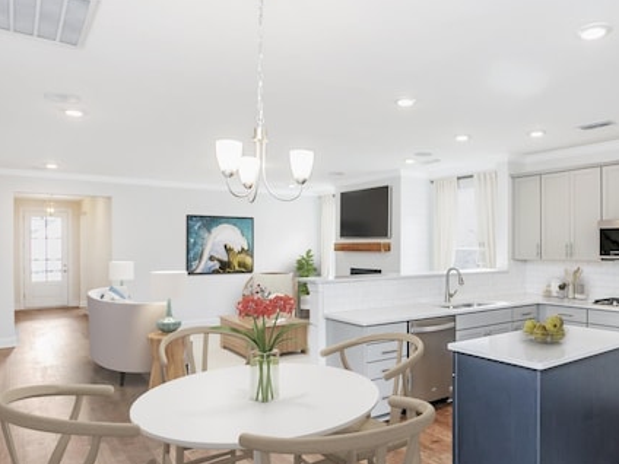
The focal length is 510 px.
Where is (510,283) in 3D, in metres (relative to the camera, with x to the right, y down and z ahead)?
(2.28, 0.59, 5.60)

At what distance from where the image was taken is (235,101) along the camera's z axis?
12.7ft

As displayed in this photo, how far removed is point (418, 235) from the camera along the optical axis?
719cm

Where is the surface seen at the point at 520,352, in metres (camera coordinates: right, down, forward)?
(1.11, 0.64, 2.58)

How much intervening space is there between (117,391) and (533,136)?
4.68 metres

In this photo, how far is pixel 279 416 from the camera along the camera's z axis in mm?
1833

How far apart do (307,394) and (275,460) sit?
141 cm

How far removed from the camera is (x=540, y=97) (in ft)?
11.4

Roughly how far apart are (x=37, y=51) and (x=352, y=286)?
106 inches

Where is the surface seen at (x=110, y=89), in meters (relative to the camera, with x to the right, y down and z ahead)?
(-1.32, -0.95, 3.67)

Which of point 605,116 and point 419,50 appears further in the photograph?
point 605,116

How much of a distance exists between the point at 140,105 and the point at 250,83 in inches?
41.8

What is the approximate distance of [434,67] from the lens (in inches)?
119

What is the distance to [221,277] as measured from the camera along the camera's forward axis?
369 inches

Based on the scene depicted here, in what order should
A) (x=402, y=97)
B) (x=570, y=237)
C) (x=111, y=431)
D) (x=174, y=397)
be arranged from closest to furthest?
(x=111, y=431), (x=174, y=397), (x=402, y=97), (x=570, y=237)

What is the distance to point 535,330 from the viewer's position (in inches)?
108

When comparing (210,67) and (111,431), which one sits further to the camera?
(210,67)

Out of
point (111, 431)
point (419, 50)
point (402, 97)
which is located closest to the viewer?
point (111, 431)

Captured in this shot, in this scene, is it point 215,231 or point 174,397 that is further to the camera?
point 215,231

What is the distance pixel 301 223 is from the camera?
10.1 meters

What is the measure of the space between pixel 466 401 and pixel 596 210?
10.2ft

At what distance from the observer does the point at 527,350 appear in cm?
260

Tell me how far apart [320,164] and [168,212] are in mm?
3400
